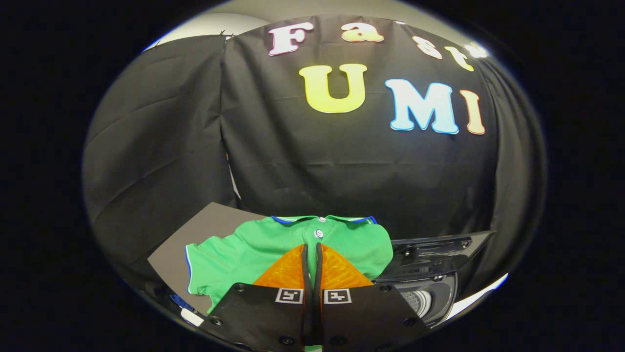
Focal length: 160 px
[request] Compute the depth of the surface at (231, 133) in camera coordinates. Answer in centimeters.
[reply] Around 68.2 cm
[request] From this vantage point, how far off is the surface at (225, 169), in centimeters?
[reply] Around 72.9 cm
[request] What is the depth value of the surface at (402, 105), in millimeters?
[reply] Around 567 mm
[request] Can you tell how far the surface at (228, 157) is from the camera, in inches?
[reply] Around 28.8 in
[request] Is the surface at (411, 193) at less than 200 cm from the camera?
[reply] Yes
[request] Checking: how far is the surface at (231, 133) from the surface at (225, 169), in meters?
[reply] Around 0.219 m
